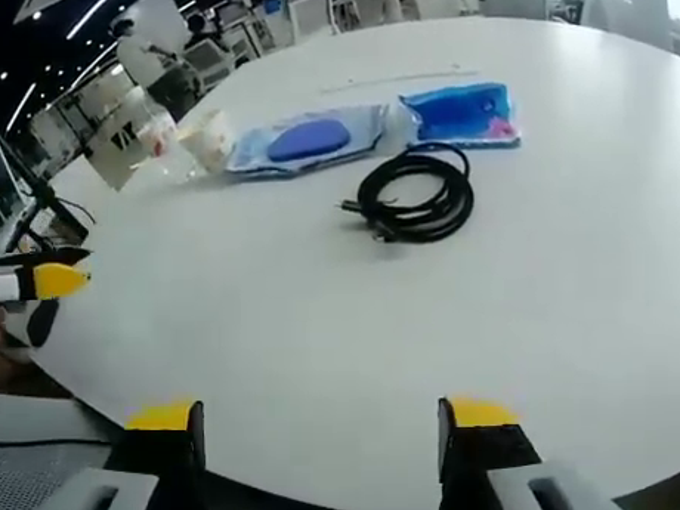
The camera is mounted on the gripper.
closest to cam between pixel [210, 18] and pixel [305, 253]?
pixel [305, 253]
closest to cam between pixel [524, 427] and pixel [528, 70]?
pixel [524, 427]
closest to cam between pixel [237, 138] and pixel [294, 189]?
pixel [294, 189]
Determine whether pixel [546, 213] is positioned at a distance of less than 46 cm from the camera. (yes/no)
Yes.
